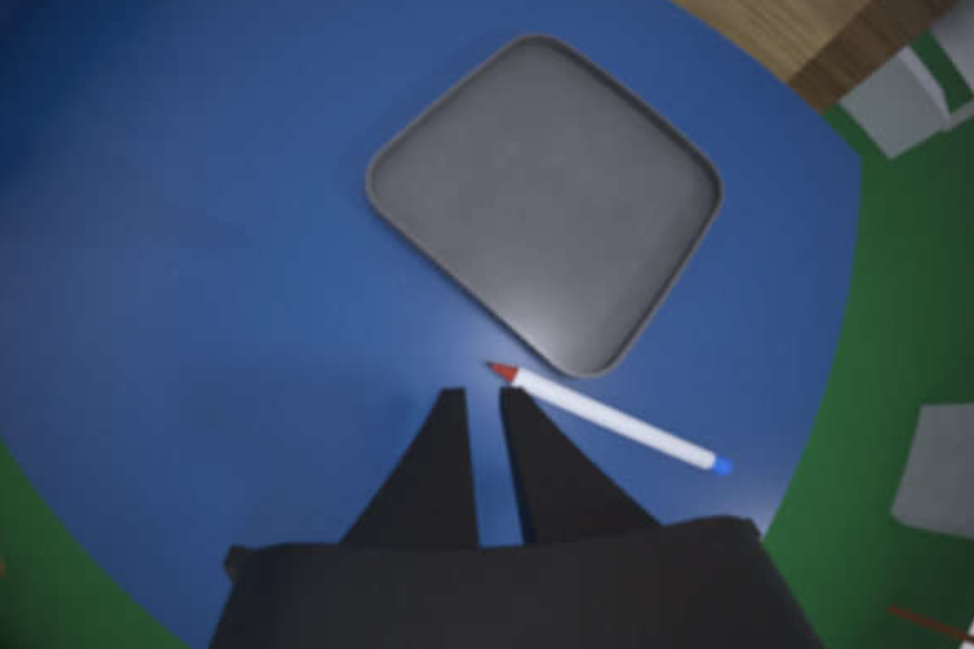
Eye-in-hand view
find the forward offset of the pen from the fingertips along the gripper's axis
approximately 4.7cm
Operator question: how far should I jog the arm left/right and up/down to center on the pen?
6.5cm right, 4.4cm down
how much do we translate the arm in the plane at right angles to the fingers to target the tray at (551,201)
4.2cm right, 4.5cm up
left or right of the jaws: point (522,366)
right
How far forward is the tray, measured from the fingertips along where the gripper points?
approximately 10.4cm
How far forward must the end effector still travel before its fingertips draw level with point (522,366)?
approximately 6.7cm
Looking at this frame, how far are the fingertips from point (646,364)?
approximately 11.5cm
Horizontal and vertical move so the jaws point at point (27,451)?
29.0cm left, 8.6cm down
